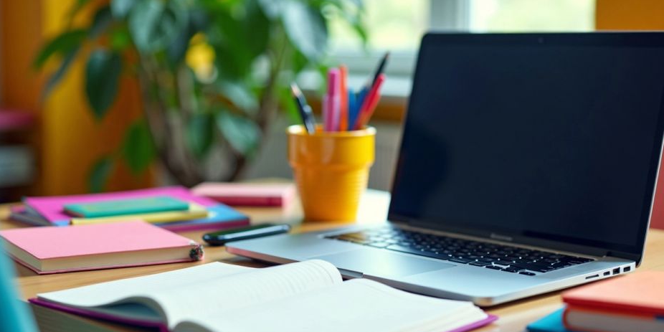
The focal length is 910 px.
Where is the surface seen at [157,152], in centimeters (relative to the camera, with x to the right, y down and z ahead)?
(-49, -4, 253)

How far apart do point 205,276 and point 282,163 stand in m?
2.29

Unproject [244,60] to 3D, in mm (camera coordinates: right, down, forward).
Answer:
(-228, -276, 2371)

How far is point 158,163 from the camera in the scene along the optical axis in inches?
121

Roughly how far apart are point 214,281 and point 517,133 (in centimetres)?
46

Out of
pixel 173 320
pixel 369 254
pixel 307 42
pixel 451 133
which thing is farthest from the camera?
pixel 307 42

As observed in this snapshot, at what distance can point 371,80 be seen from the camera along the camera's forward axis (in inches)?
48.9

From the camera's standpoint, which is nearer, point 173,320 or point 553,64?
point 173,320

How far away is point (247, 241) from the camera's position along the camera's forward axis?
102 cm

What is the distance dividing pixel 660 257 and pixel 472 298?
31 cm

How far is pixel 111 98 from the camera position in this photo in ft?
7.66

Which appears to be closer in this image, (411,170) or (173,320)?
(173,320)

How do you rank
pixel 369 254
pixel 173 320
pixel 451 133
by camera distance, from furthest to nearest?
pixel 451 133 → pixel 369 254 → pixel 173 320

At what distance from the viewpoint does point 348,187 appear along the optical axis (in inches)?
47.3

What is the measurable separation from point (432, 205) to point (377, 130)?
1.56 metres

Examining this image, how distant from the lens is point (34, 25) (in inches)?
120

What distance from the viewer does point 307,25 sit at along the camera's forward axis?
2.25 metres

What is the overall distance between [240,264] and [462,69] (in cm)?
38

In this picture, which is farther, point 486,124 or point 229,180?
point 229,180

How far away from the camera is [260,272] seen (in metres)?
0.77

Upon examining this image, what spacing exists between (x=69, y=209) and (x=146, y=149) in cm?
139

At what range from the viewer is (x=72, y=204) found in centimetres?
121

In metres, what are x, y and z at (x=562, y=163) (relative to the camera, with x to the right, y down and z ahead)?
(0.25, 0.00, 0.99)
